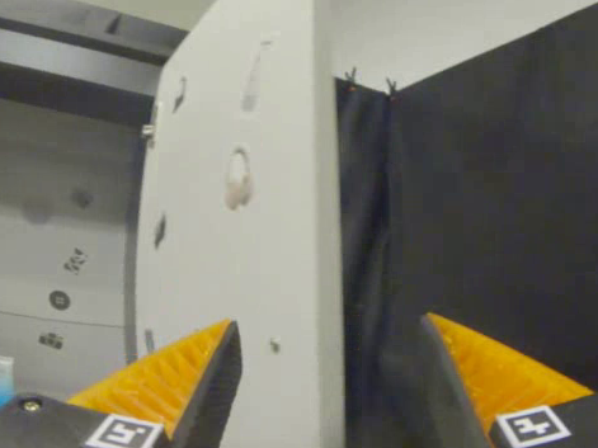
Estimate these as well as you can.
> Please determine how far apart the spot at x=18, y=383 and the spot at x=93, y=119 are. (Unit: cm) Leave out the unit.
64.1
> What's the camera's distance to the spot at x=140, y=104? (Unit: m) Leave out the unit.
0.700
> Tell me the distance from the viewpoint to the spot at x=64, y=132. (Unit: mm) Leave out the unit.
736
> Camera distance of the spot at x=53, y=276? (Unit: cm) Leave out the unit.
69.0
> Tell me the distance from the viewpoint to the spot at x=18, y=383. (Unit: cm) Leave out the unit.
60.6
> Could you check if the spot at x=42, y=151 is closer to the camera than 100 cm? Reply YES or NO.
YES
